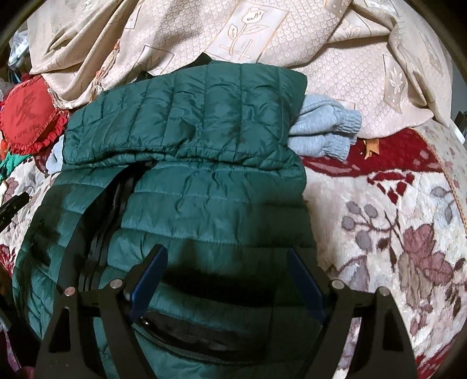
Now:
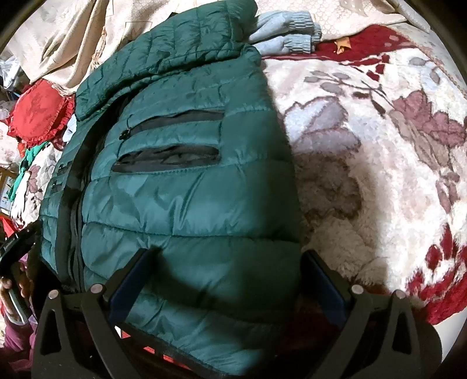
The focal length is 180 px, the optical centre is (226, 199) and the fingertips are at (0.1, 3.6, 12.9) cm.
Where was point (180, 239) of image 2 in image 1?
out of view
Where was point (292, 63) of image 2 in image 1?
[329, 185]
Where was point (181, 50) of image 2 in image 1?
[216, 140]
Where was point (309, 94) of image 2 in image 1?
[345, 253]
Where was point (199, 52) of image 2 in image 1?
[239, 153]
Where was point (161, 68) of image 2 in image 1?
[183, 154]
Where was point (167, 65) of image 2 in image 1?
[192, 153]
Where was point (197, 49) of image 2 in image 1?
[238, 147]
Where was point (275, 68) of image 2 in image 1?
[314, 192]
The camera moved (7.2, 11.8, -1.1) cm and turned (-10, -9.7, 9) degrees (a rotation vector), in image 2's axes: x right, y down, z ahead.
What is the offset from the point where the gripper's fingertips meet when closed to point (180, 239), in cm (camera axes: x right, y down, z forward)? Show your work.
Match in image 1: out of view, so can't triangulate
Depth ~ 9.9 cm
Right of the camera = (x - centre x) * depth / focal length = (180 - 226) * 9.9 / 180 = -2.5 cm
Down from the camera = (y - centre y) * depth / focal length = (239 - 199) * 9.9 / 180 = 2.2 cm
From the fingertips = (right, down, depth) - fingertips = (-2.5, 2.2, 9.9) - (0.1, 3.6, 12.9) = (-2.6, -1.4, -3.0) cm
Would the fingertips close on that exact spot? no
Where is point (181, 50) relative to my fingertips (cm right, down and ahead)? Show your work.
Match in image 1: (216, 140)
Lens distortion: too large to triangulate
Depth ~ 19.0 cm
Right of the camera ~ -6.5 cm
Down from the camera ~ -21.7 cm
From the fingertips = (right, down, depth) - fingertips = (-6.5, -21.7, 19.0) - (0.1, 3.6, 12.9) = (-6.6, -25.3, 6.1) cm
Would the fingertips close on that exact spot? no
